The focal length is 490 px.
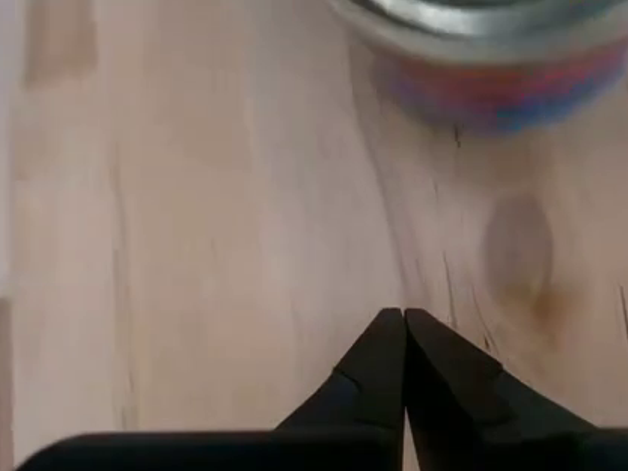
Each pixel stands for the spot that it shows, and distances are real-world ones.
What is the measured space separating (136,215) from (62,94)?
55 mm

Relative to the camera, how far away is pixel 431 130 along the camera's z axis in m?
0.127

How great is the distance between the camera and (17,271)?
0.543ft

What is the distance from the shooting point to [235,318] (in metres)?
0.137

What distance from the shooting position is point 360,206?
0.426 ft

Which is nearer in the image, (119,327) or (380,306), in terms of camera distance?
(380,306)

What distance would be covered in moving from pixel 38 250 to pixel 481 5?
150 mm

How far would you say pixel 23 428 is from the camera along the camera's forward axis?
0.154 m

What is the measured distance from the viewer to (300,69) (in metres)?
0.143

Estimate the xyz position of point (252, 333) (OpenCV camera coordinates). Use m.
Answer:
(-0.016, 0.027, 0.134)

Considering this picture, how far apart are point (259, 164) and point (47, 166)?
0.077m

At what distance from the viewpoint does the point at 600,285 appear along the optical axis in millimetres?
107

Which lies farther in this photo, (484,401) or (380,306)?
(380,306)

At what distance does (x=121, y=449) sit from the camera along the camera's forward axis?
36 mm

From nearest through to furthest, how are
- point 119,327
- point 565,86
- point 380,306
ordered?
point 565,86
point 380,306
point 119,327

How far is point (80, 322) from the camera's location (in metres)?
0.154

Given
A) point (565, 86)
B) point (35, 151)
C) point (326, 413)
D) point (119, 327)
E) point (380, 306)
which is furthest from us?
point (35, 151)

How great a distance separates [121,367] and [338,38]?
4.49 inches

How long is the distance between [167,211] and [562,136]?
0.366 ft

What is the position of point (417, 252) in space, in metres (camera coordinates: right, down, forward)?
(0.027, 0.004, 0.123)

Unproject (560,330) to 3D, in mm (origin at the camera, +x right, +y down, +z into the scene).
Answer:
(58, 22, 108)

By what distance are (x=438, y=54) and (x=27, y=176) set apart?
146 mm

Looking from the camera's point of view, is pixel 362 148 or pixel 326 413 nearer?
pixel 326 413
